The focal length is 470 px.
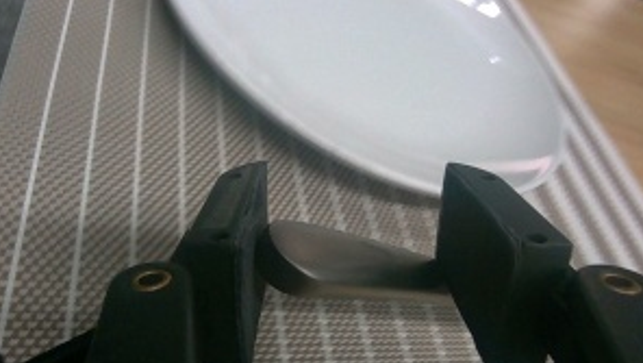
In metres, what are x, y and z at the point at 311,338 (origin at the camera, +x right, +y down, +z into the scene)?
(-0.003, 0.043, 0.127)

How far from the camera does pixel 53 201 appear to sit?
11.8 centimetres

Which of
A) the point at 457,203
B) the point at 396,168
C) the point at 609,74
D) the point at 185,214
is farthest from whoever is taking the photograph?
the point at 609,74

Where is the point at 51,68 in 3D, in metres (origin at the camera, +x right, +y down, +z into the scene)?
(-0.083, -0.035, 0.142)

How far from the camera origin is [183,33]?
0.18 metres

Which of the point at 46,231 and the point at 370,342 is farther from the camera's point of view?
the point at 370,342

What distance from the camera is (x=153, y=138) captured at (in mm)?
143

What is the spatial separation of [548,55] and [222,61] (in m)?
0.26

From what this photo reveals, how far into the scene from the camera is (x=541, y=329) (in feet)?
0.26

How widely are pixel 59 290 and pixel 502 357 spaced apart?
3.77 inches

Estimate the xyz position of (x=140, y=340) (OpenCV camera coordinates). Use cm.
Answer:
(-2.2, 1.9, 5.6)

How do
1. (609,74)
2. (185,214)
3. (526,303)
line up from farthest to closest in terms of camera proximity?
(609,74), (185,214), (526,303)

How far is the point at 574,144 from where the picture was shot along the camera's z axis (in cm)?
26.2

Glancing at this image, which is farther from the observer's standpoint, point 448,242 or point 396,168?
point 396,168

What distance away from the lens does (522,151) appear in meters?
0.21

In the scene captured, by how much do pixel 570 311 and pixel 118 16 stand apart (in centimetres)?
16.6

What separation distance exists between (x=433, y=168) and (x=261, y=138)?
0.07 m

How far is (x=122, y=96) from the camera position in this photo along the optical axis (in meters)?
0.15

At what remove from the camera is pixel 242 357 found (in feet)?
0.25

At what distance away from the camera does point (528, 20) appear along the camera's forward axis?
0.35 meters

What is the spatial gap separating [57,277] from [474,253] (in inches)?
3.67

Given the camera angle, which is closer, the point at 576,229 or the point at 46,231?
the point at 46,231
